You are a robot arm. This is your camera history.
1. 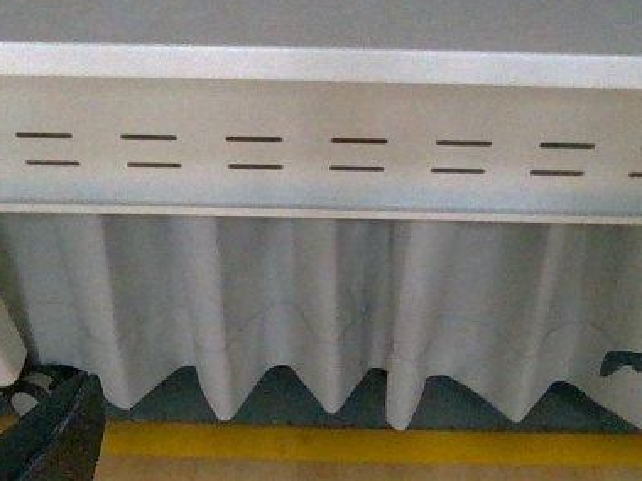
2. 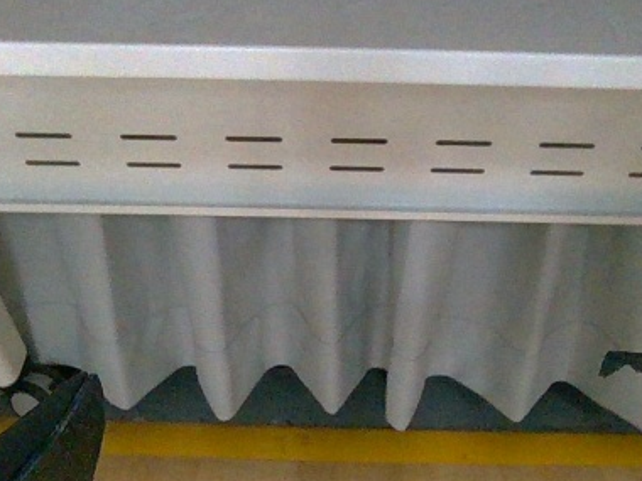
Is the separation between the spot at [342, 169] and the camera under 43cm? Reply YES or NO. NO.
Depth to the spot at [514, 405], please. 81.0cm or so.
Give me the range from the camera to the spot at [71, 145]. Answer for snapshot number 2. That's 55.2cm.
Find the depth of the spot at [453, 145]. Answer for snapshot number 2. The depth is 56.0cm.
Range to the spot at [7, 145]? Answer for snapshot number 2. About 55.0cm from the camera.
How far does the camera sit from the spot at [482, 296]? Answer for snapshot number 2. Its depth is about 77.7cm.
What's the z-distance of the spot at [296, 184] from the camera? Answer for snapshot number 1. Maybe 61.0cm.
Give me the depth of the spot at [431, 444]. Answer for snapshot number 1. The spot at [431, 444] sits about 83.8cm away.
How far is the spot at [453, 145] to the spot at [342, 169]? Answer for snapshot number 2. The distance is about 9.5cm.
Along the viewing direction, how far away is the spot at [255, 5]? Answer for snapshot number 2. The depth is 45.4cm.
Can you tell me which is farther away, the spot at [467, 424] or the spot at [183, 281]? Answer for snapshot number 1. It's the spot at [467, 424].
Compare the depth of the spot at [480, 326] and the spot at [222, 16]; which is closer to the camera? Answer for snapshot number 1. Going with the spot at [222, 16].
